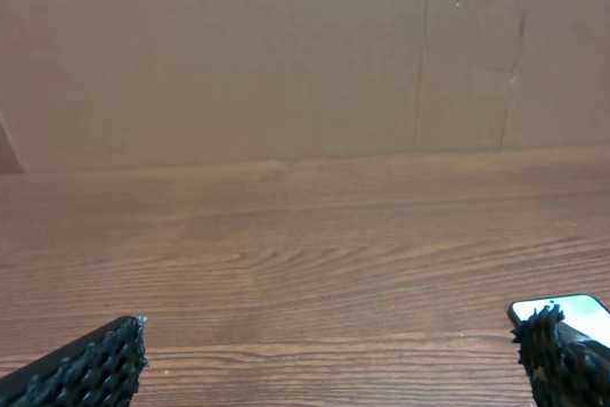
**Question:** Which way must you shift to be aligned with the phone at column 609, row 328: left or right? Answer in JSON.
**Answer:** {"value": "right"}

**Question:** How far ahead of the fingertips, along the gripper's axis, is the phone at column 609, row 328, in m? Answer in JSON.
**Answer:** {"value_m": 0.142}

